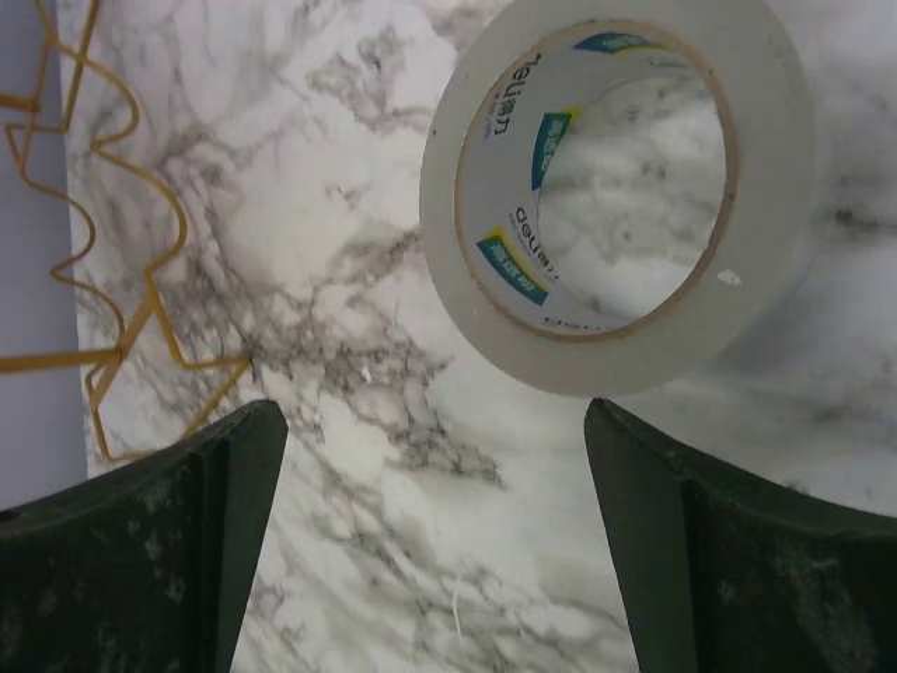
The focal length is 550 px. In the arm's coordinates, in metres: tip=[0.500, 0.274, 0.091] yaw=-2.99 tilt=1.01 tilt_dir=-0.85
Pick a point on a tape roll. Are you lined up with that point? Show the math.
Tape roll: pixel (543, 59)
Going straight down, the gripper lands at: (564, 380)
Offset right in the picture ≈ 0.019 m, ignoring height (the point only appears left of the landing spot because of the viewpoint)
Offset up in the picture ≈ 0.095 m
Picture right, in the arm's axes = (cos(yaw), sin(yaw)) = (cos(-2.99), sin(-2.99)) = (-0.989, -0.151)
Picture up, in the arm's axes = (-sin(yaw), cos(yaw)) = (0.151, -0.989)
Move = offset right × picture right + offset up × picture up = 0.019 × (-0.989, -0.151) + 0.095 × (0.151, -0.989) = (-0.004, -0.097) m
Target = tip + move = (0.500, 0.274) + (-0.004, -0.097) = (0.496, 0.177) m
Length of the move = √((-0.004)² + (-0.097)²) = 0.097 m
Lined up (within 0.02 m)? 0.097 ≥ 0.02, so no
